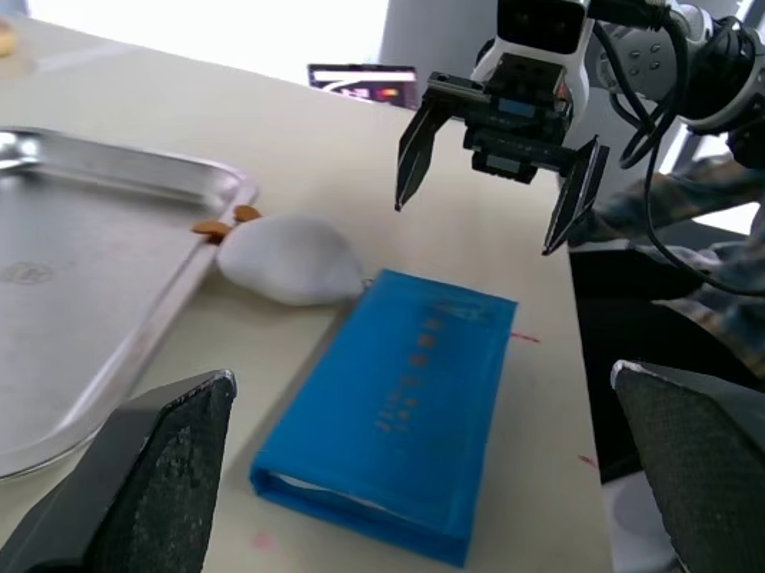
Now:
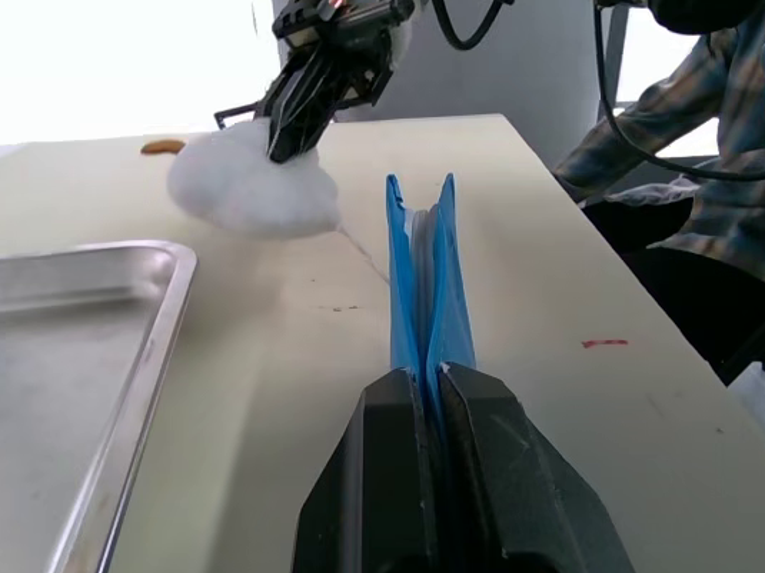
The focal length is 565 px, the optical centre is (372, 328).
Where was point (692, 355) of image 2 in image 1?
[580, 363]
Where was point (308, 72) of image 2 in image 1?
moved
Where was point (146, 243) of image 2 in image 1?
[224, 167]
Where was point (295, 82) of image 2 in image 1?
moved
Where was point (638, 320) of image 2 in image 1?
[557, 331]
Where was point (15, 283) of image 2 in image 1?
[119, 167]
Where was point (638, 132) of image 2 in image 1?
[677, 196]
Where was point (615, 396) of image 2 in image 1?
[510, 370]
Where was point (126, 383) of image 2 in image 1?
[184, 261]
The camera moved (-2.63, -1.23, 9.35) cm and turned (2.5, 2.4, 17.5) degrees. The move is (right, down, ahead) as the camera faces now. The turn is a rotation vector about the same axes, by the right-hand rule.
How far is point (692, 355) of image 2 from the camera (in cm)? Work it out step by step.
Match in image 1: (580, 363)
Lens distortion: small
Without the rotation = (580, 363) rotated by (-2.5, -2.4, -17.5) degrees = (559, 327)
Shift in x = 559 - 692 = -133 px
Pixels from centre = 559 - 372 = 187 px
Depth = (focal length * move right - pixels from centre * move ahead) / shift = (565 * (-2.63) - 187 * 9.35) / (-133) = (-1485.95 - 1748.45) / (-133) = -3234.4 / (-133) = 24.3 cm
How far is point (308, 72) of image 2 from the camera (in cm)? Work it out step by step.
Match in image 1: it moved, so can't triangulate
Estimated depth: about 30.4 cm
